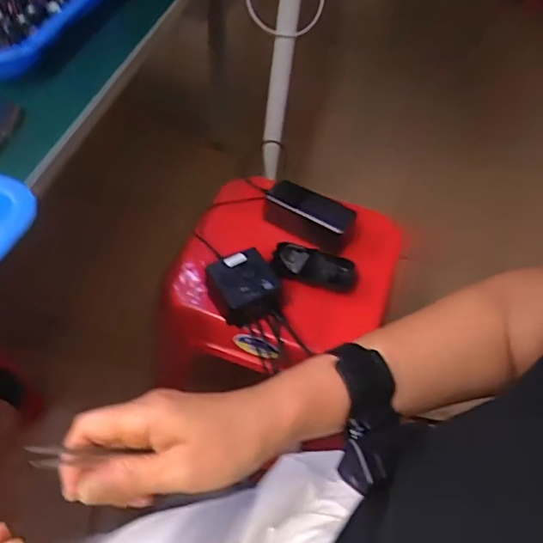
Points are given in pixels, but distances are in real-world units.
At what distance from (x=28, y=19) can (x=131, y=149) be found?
0.983 meters

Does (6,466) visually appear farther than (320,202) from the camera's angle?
No

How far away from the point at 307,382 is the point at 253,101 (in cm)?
115.7

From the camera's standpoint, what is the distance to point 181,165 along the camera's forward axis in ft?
5.027

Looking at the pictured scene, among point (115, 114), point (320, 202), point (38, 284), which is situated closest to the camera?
point (320, 202)

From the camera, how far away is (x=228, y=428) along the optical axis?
1.028 feet

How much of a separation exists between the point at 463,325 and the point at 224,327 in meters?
0.341

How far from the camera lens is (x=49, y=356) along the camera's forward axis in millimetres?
1105

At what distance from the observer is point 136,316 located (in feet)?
3.829

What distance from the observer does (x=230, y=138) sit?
4.857ft

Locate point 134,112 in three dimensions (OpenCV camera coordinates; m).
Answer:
(-0.362, -0.422, 1.363)

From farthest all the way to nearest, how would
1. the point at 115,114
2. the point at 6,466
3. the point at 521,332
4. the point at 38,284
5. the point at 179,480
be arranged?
the point at 115,114 → the point at 38,284 → the point at 6,466 → the point at 521,332 → the point at 179,480

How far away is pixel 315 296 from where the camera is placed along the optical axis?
2.205 feet

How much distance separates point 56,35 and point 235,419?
0.441m

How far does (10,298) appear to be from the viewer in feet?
3.466

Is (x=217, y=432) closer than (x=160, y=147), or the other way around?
(x=217, y=432)

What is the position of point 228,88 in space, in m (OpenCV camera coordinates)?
(-0.110, -0.466, 1.309)

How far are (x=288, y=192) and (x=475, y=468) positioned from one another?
47.4 cm

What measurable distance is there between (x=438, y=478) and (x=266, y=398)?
113 millimetres

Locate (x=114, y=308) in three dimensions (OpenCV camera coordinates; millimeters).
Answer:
(-348, 83, 1143)

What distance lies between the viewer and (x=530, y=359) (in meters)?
0.360

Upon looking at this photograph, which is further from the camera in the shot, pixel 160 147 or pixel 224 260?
pixel 160 147

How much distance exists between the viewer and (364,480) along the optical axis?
32.5 cm
